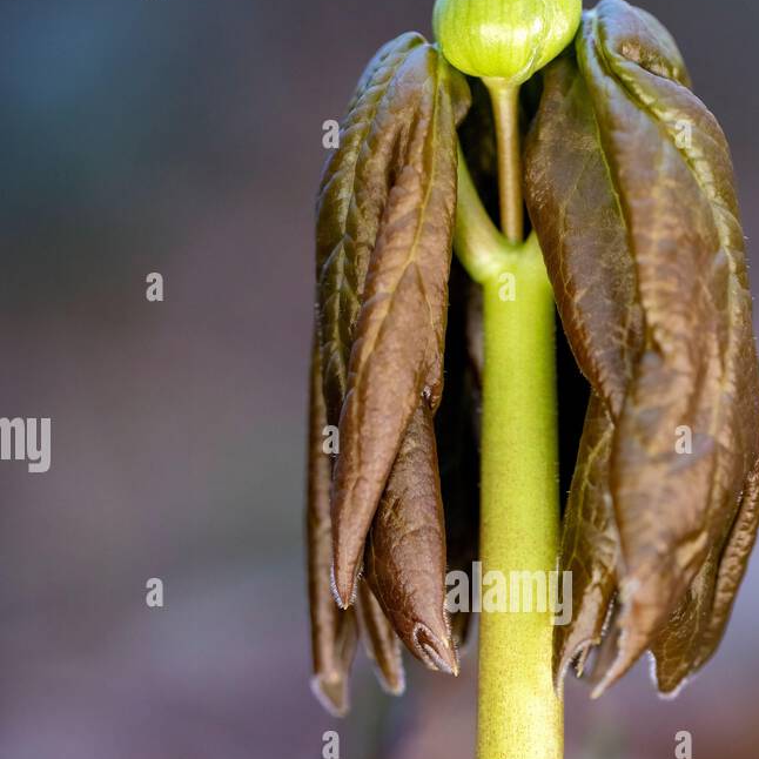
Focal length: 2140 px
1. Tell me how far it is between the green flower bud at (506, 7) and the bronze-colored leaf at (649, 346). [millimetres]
approx 30 mm
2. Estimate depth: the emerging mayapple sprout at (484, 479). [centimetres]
Around 18.6 cm.
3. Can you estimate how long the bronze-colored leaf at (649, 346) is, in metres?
Maybe 0.056 m.
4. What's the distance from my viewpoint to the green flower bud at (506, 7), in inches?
6.7 in from the camera.
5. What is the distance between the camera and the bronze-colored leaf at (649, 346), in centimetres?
16.9 cm, roughly.
